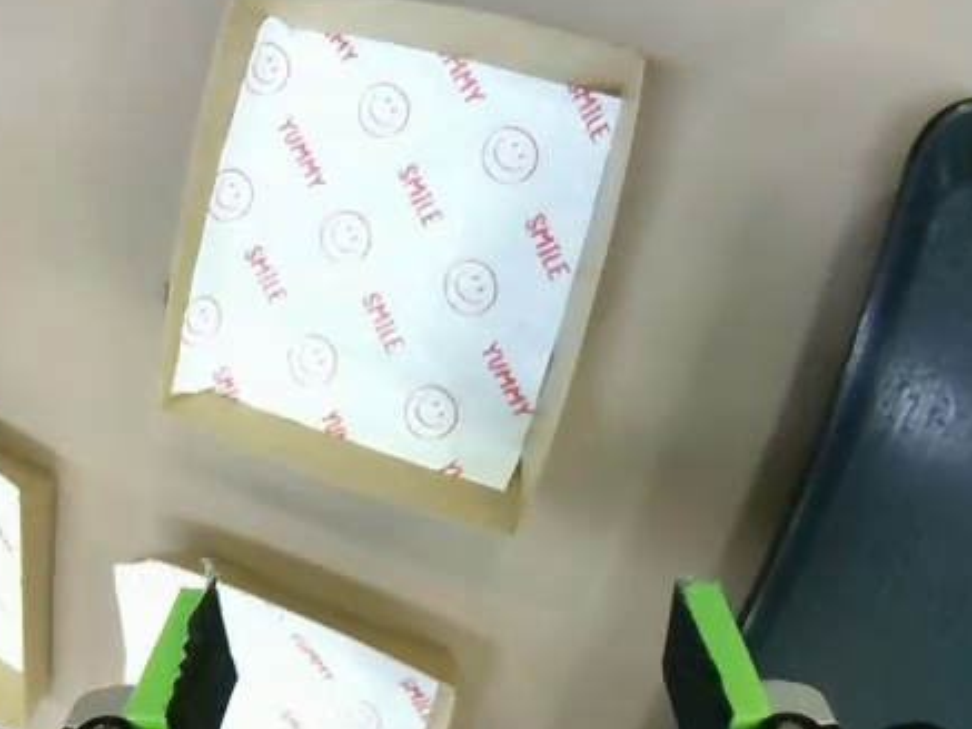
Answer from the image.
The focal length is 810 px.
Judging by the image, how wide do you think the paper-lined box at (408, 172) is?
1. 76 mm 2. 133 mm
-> 2. 133 mm
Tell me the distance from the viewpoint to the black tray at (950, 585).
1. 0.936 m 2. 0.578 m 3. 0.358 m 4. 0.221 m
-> 4. 0.221 m
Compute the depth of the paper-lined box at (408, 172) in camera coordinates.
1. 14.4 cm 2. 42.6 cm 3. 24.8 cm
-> 3. 24.8 cm
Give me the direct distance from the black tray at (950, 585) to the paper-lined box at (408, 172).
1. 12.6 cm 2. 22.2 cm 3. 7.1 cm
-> 2. 22.2 cm
